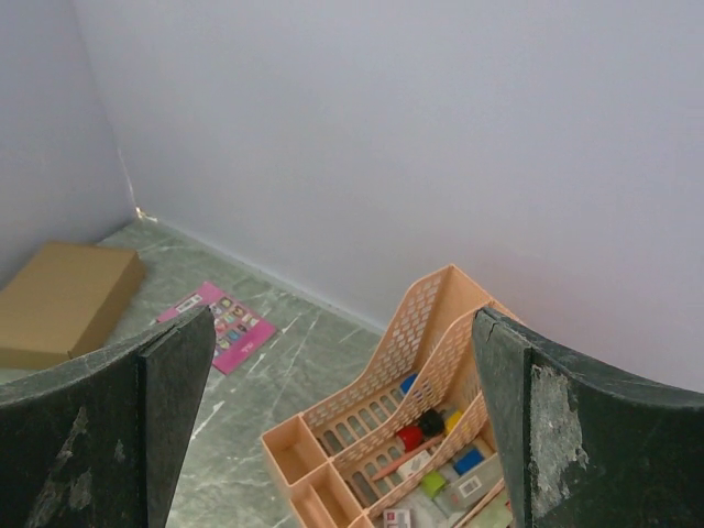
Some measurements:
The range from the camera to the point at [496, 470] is 0.619 m.
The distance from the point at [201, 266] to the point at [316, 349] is 0.335 m.
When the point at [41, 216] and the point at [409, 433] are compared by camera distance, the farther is the point at [41, 216].
